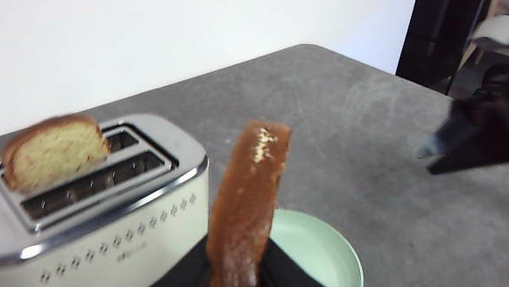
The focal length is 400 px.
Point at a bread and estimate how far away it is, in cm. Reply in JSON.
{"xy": [62, 147], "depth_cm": 41.9}
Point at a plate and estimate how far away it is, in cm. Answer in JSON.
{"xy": [311, 242], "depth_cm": 57.5}
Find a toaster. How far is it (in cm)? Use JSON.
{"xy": [72, 249], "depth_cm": 35.5}
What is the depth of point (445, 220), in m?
0.626
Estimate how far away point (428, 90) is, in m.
0.994
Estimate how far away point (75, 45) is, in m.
0.813
